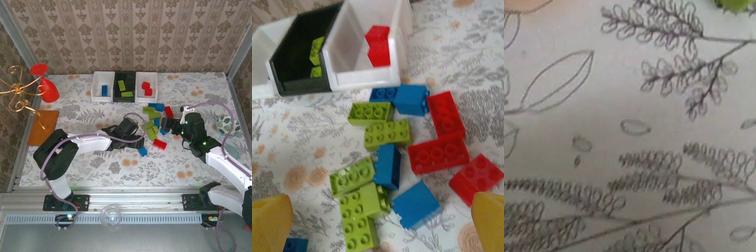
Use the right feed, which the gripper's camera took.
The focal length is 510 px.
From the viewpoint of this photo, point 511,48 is 4.6 inches away.
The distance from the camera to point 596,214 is 4.5 inches.
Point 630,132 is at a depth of 4.7 inches.
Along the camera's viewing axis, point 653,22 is 4.9 inches out.
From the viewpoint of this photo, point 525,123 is 4.5 inches away.
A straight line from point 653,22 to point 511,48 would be 1.4 inches long.
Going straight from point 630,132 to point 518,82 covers 1.1 inches.
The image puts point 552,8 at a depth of 4.7 inches.
